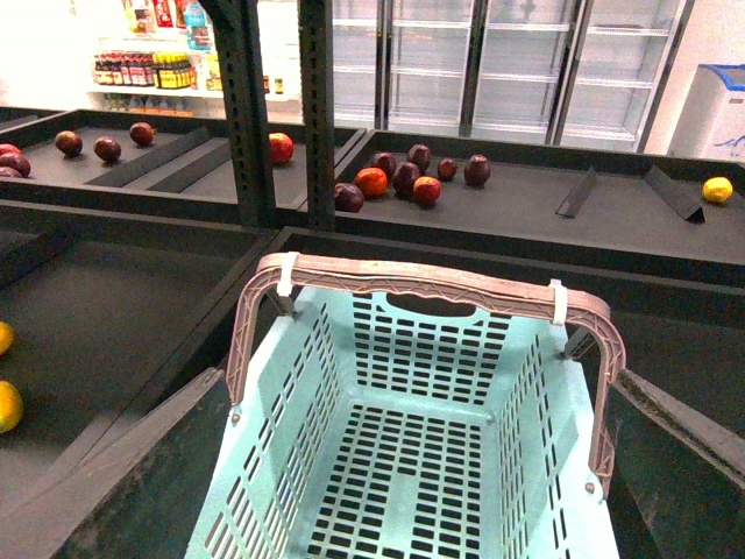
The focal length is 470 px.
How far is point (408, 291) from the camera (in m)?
0.34
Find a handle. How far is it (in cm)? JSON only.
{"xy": [357, 276], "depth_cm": 34.4}
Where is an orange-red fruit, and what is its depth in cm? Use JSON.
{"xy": [370, 179], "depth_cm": 125.1}
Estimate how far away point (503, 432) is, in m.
0.56
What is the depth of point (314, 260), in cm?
35.5
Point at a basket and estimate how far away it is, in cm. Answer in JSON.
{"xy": [394, 431], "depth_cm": 58.9}
